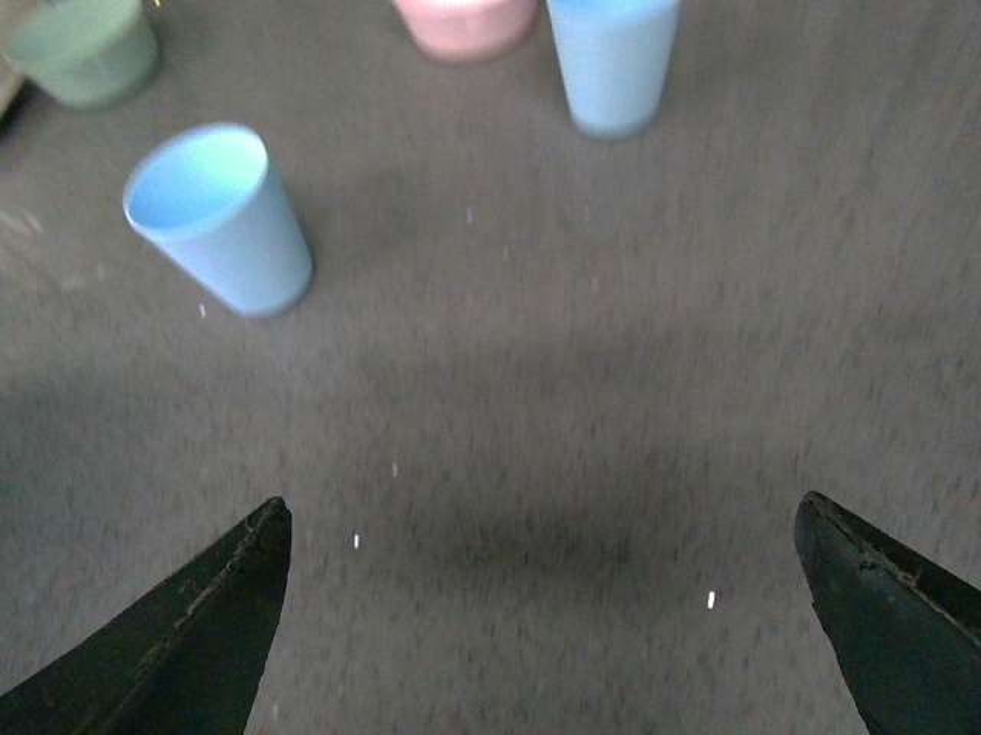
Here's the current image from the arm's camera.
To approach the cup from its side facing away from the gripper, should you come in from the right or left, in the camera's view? left
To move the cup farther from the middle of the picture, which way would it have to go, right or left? left
